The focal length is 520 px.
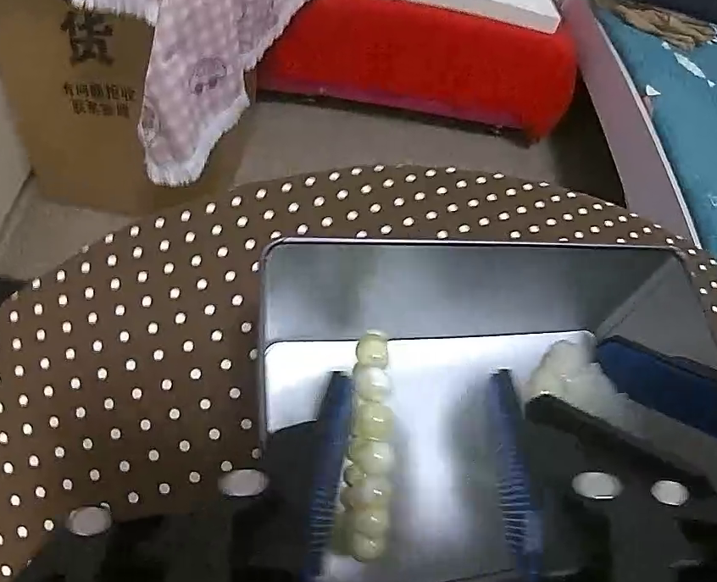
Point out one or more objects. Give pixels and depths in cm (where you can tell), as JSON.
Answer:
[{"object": "round table", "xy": [80, 364], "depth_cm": 18.0}, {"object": "pale green bead bracelet", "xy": [370, 450]}, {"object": "grey metal box", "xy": [464, 270], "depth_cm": 15.7}, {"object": "red bench", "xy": [421, 52], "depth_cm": 110.9}, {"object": "pale jade pendant", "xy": [569, 372], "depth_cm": 14.6}]

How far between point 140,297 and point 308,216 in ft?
0.27

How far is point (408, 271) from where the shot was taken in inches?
6.12

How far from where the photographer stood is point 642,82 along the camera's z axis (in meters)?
0.91

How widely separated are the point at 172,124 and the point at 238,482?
2.095 feet

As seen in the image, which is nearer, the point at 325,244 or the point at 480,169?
the point at 325,244

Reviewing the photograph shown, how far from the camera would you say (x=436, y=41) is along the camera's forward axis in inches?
42.67

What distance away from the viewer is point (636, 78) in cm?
92.5

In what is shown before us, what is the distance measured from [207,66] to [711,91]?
1073 millimetres

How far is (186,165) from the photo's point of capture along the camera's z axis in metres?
0.69

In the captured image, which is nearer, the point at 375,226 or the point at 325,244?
the point at 325,244

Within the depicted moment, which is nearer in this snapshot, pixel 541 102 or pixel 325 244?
pixel 325 244

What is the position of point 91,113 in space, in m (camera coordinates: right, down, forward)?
(-0.496, -0.309, 0.830)

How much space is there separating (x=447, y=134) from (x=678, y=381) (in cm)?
129.0

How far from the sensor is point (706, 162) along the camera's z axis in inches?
31.18

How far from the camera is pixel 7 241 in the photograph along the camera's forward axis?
0.95m

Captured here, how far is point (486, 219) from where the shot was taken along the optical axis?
0.24m

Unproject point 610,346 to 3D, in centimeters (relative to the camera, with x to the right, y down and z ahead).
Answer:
(7.6, 1.8, 14.6)
